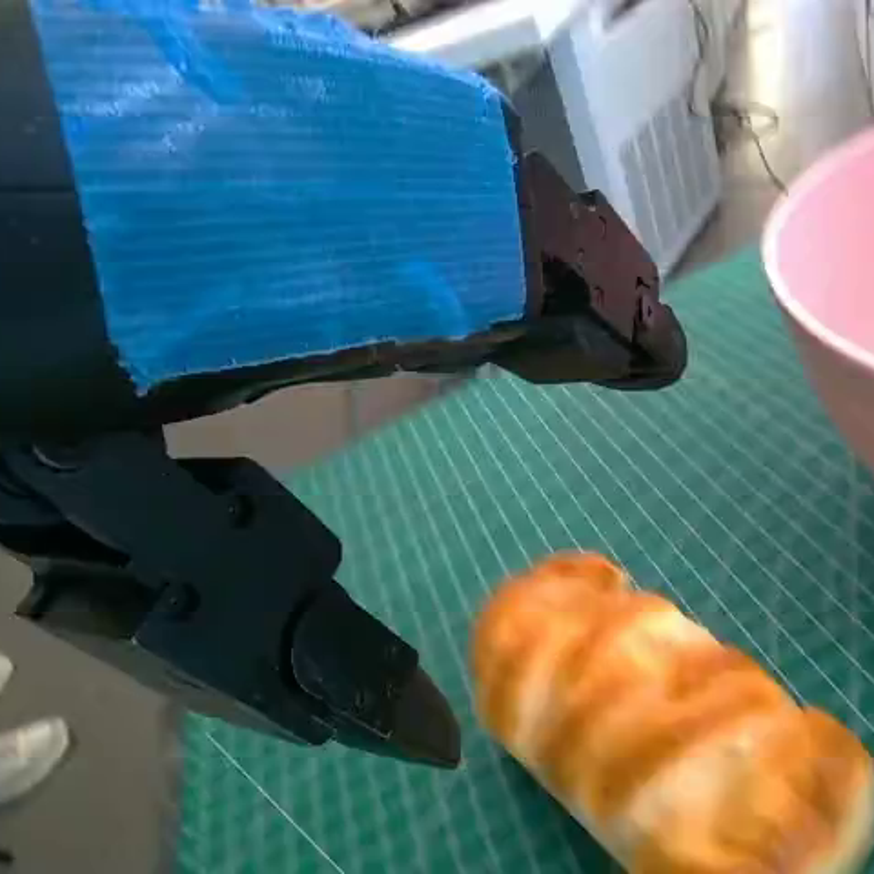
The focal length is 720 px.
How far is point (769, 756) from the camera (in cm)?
15.7
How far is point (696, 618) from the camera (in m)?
0.231
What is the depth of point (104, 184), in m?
0.051
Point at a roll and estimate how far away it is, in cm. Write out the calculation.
Position in the image: (672, 731)
Opposite edges: (596, 840), (735, 646)
Size in the image = sqrt((735 - 596)^2 + (840 - 646)^2) = 239 px
True size ≈ 5.8 cm
Depth = focal length * true size / size in the image = 720 * 5.8 / 239 = 17.5 cm
